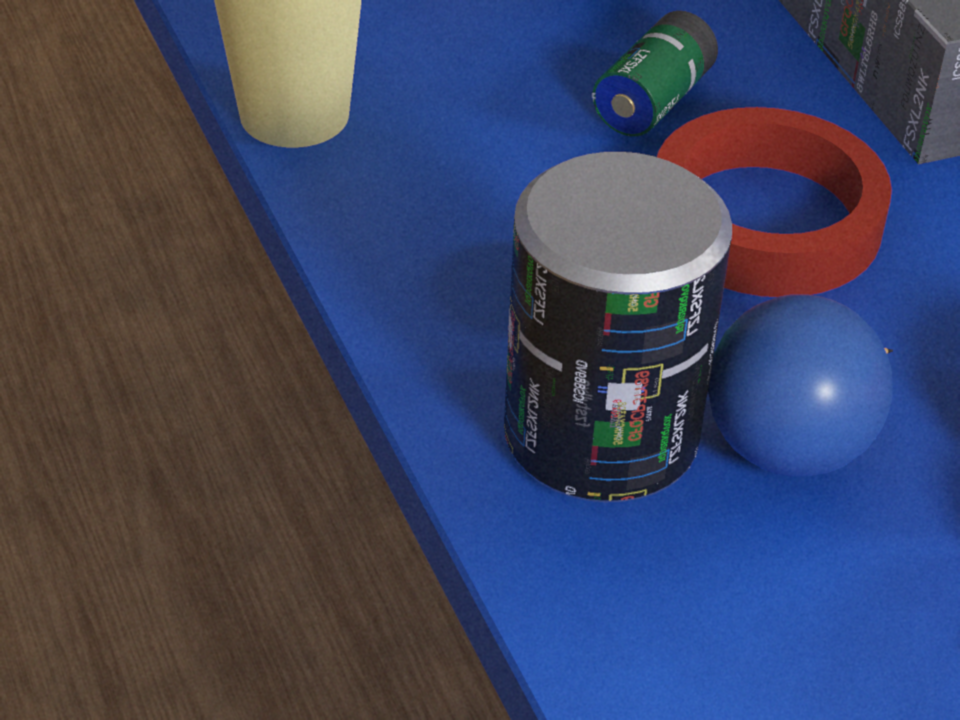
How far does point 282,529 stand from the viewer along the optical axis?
1549mm

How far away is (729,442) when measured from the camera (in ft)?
2.20

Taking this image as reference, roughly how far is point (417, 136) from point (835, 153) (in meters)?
0.19

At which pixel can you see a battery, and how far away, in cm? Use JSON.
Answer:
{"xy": [655, 73], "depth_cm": 81.7}

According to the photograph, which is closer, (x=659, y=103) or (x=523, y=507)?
(x=523, y=507)

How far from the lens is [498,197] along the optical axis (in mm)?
799

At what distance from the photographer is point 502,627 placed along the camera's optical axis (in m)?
0.63

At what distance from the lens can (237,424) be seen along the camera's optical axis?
1638 millimetres

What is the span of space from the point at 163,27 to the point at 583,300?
38.1 cm

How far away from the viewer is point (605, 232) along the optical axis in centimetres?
61.1

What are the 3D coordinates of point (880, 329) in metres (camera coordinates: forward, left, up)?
(0.743, -0.163, 0.012)

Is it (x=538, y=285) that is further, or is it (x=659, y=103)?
(x=659, y=103)

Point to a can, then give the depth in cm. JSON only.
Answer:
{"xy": [613, 323], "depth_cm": 60.5}

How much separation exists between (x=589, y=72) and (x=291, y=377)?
2.813ft

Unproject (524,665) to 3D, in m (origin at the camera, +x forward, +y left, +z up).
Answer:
(0.617, -0.015, -0.103)

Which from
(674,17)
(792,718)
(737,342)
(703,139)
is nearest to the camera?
(792,718)

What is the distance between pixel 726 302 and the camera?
75.3 cm

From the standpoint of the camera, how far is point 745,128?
80.4cm

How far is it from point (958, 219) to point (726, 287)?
0.383 feet
